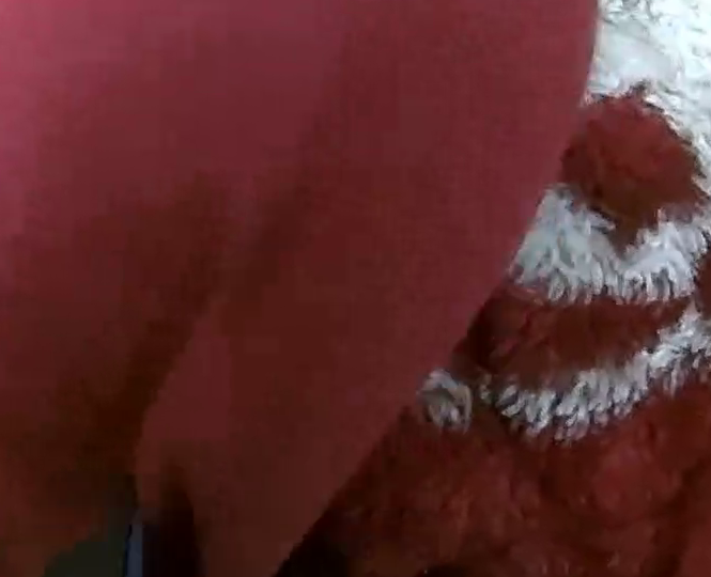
Find the depth of the garment at 194,97. In inches, please. A rough figure will do.
=> 5
Where along the depth axis is pixel 696,153, counting from the camera? In inches, please. A rough figure will do.
=> 4
Tell me if pixel 29,379 is nearer to the camera than 2.2 inches. Reply YES or NO.
=> NO
How far do you reckon pixel 355,46 is from pixel 260,469? In inches, please. A rough figure will do.
=> 3
how far is pixel 670,273 from the garment at 194,97 in real life
In inches, please. A rough figure will do.
=> 4
Which of pixel 84,135 and pixel 670,273 is at the greater distance from the camera?
=> pixel 84,135
How far is pixel 260,469 from where the picture was taken? In inches, please. A rough figure will do.
=> 4
